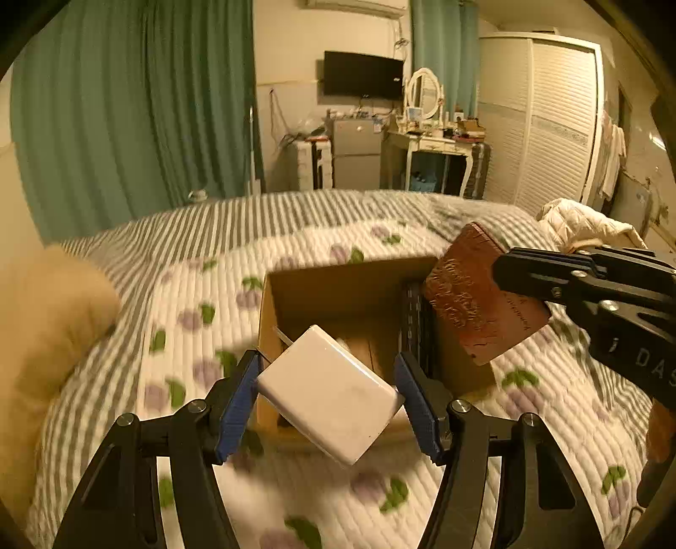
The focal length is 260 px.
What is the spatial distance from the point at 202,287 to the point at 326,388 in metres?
0.389

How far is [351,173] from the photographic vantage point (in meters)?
1.957

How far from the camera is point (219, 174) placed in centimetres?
201.7

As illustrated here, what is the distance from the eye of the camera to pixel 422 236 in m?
0.501

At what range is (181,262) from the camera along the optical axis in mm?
461

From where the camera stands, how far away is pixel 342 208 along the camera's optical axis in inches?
23.63

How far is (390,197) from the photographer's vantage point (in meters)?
0.669

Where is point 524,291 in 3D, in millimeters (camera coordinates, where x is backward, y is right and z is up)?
(-95, 90, -1)

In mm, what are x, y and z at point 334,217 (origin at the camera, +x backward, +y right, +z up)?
(-571, 15, 162)

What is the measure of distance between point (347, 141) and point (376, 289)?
6.019ft

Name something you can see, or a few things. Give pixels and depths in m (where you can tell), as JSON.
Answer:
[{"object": "white rectangular block", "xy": [330, 393], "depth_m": 0.098}, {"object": "cream jacket", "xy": [579, 224]}, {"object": "quilt", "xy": [338, 236], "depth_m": 0.520}, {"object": "open cardboard box", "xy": [271, 321]}, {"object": "beige pillow", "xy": [47, 321]}, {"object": "thin reddish-brown embossed case", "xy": [473, 295], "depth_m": 0.135}]

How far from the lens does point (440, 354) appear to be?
314 mm

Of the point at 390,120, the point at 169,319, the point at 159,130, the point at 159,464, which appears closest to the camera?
the point at 159,464

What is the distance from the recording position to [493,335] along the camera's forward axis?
0.131 m

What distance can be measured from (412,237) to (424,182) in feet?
6.367

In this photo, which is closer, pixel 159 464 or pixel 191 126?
pixel 159 464

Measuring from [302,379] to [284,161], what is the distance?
7.656 ft

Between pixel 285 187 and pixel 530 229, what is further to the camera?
pixel 285 187
